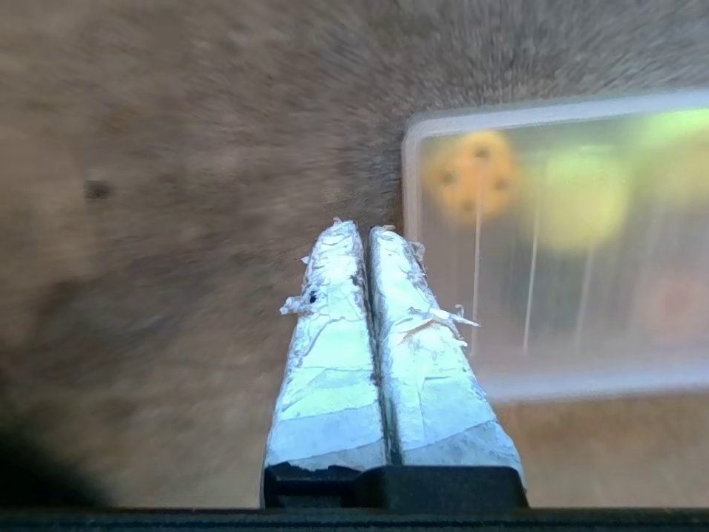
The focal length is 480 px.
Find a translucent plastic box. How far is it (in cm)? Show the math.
Position in the image: (601, 207)
Edge pixels: (595, 100), (613, 393)
Size in the image = sqrt((613 - 595)^2 + (393 - 100)^2) = 294 px
Physical size: about 18.4 cm
Distance from the camera = focal length * physical size / size in the image = 480 * 18.4 / 294 = 30.0 cm
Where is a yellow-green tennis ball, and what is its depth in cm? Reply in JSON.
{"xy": [693, 142], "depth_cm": 25.8}
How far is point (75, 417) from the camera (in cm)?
44.1
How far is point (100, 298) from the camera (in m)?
0.379
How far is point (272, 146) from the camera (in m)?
0.320
